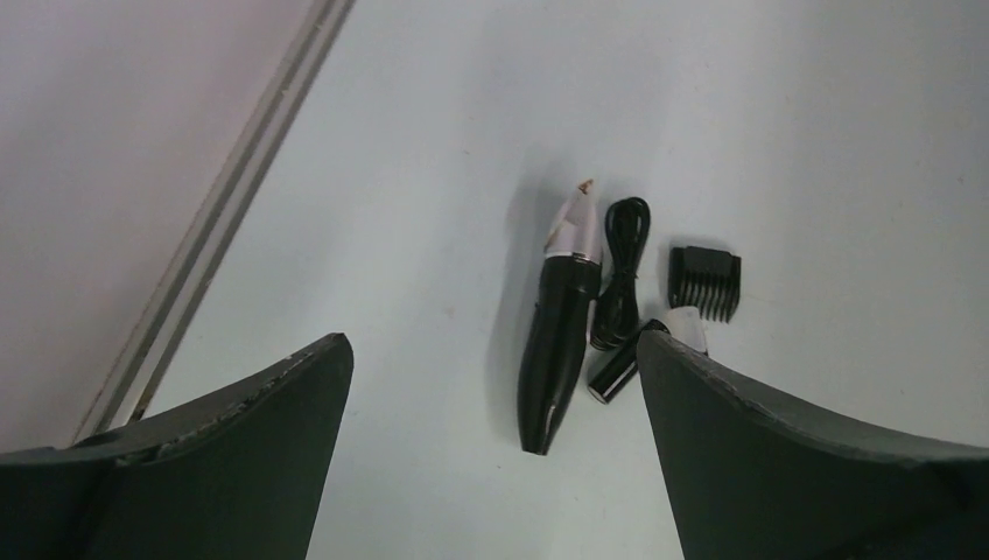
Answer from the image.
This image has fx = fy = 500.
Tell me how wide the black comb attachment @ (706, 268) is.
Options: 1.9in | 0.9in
1.9in
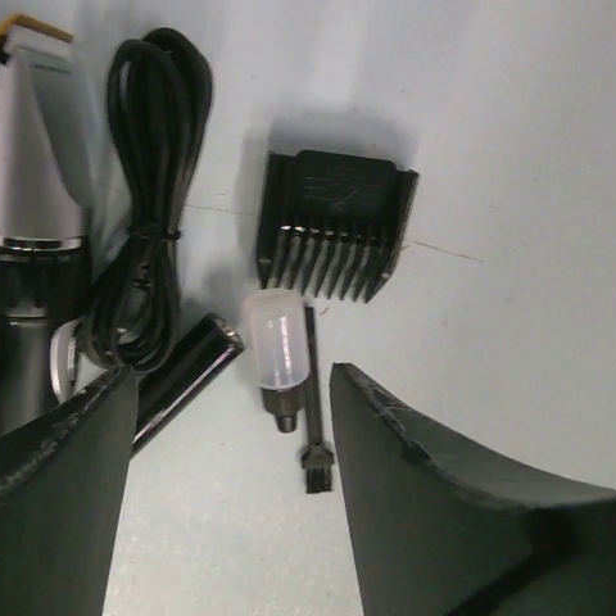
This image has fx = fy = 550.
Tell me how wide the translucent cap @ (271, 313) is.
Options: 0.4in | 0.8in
0.8in
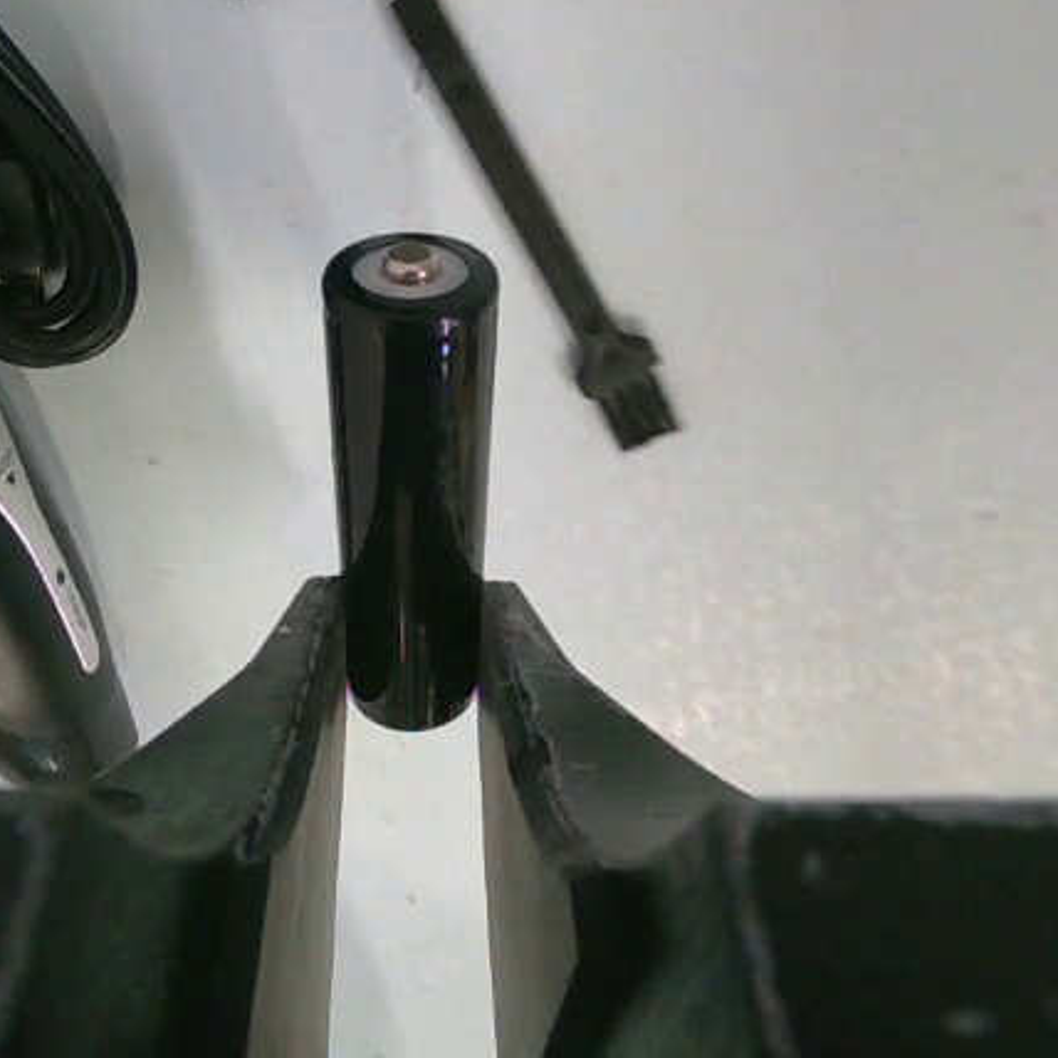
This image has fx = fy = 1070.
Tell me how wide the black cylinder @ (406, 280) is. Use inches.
0.7in
